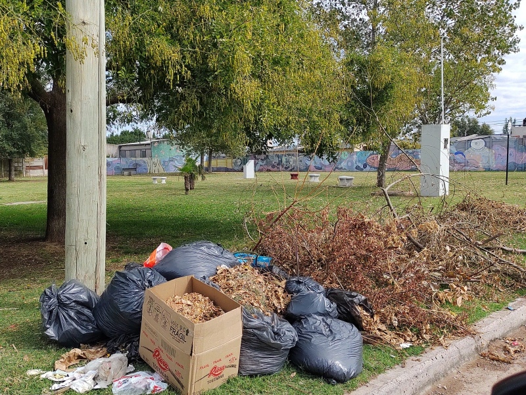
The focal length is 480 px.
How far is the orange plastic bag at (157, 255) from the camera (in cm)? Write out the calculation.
Endpoints: (144, 267), (168, 244)
Actual size ≈ 33.5 cm
Size in pixels = sqrt((168 - 144)^2 + (267 - 244)^2) = 33 px
Distance from the camera = focal length * actual size / size in pixels = 480 * 33.5 / 33 = 487.3 cm
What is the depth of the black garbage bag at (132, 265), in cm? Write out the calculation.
Endpoints: (124, 269), (142, 264)
Actual size ≈ 17.6 cm
Size in pixels = sqrt((142 - 124)^2 + (269 - 264)^2) = 19 px
Distance from the camera = focal length * actual size / size in pixels = 480 * 17.6 / 19 = 444.6 cm
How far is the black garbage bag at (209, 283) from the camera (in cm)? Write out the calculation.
Endpoints: (196, 278), (219, 290)
Actual size ≈ 21.8 cm
Size in pixels = sqrt((219 - 196)^2 + (290 - 278)^2) = 26 px
Distance from the camera = focal length * actual size / size in pixels = 480 * 21.8 / 26 = 402.5 cm
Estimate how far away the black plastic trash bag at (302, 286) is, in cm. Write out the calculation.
Endpoints: (284, 288), (323, 287)
Actual size ≈ 34.5 cm
Size in pixels = sqrt((323 - 284)^2 + (288 - 287)^2) = 39 px
Distance from the camera = focal length * actual size / size in pixels = 480 * 34.5 / 39 = 424.6 cm
